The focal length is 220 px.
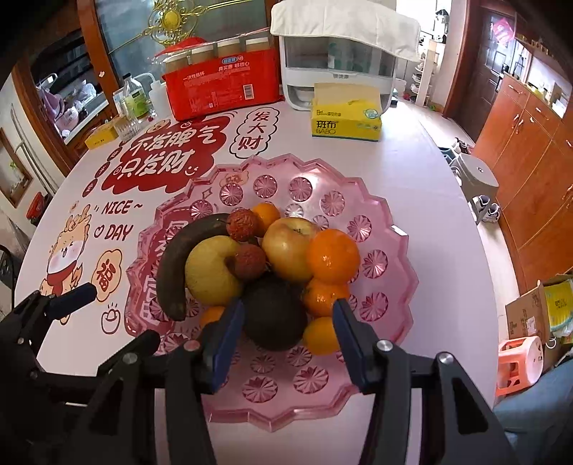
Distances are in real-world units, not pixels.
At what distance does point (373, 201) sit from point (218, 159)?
0.29 metres

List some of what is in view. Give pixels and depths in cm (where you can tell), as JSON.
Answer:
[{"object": "lowest orange", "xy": [321, 334], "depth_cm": 16.2}, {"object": "yellow pear", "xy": [211, 270], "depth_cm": 18.1}, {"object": "small orange", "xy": [211, 317]}, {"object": "table", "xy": [412, 168], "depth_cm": 33.2}, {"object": "dark round fruit", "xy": [274, 315], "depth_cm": 17.0}, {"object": "dark banana", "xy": [179, 258], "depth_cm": 19.4}]

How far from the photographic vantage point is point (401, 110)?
458mm

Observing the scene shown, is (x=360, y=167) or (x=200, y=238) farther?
(x=360, y=167)

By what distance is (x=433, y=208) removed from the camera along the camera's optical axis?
0.28 meters

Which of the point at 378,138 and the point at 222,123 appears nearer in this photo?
the point at 378,138

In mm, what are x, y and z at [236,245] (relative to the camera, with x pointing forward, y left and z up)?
(205, 48, 1)

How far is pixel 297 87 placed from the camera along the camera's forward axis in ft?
1.26

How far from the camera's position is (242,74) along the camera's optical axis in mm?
393

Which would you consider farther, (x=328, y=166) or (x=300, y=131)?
(x=300, y=131)

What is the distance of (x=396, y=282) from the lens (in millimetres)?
175

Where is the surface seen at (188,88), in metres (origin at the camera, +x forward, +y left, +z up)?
(0.392, 0.241, 0.385)

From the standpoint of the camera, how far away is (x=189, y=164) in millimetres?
366

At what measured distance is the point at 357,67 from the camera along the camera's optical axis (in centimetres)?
32.3

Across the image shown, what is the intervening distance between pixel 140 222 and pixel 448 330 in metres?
0.47

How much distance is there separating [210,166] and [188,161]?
0.207 ft

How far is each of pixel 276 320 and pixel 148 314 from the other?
12.3 centimetres

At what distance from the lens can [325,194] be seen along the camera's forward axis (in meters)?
0.24
